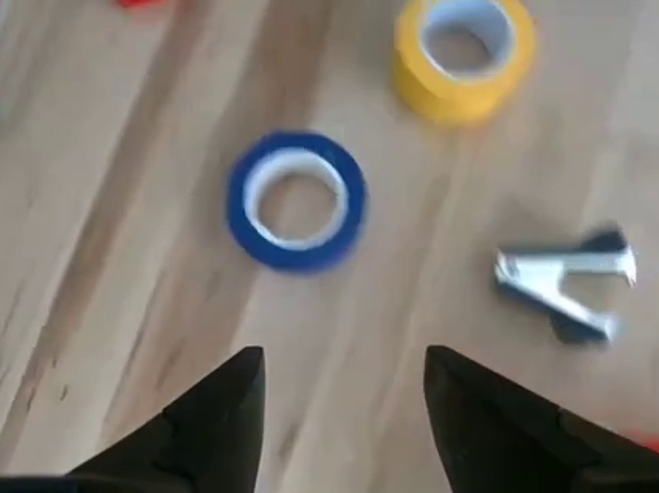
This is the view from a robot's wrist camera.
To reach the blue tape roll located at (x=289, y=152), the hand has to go left.
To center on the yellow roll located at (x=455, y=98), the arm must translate right.
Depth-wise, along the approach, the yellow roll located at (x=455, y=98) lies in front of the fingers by 14.0 cm.
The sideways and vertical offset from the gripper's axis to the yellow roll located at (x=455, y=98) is 5.8 cm to the right and 5.3 cm up.
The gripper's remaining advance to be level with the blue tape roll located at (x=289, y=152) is 12.9 cm.
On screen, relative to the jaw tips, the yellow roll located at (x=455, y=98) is higher.
